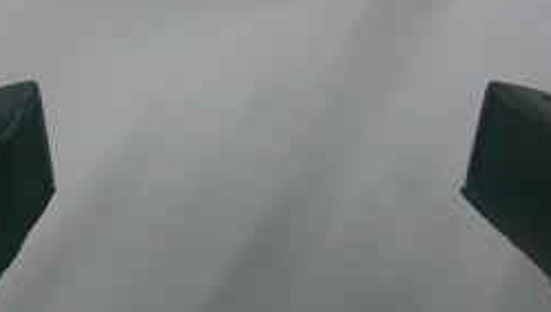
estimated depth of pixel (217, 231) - 142 mm
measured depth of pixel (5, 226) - 74 mm
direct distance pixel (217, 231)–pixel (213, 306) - 21 mm
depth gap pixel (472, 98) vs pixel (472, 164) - 57 mm
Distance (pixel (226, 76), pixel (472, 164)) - 95 mm
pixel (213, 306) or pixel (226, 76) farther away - pixel (226, 76)
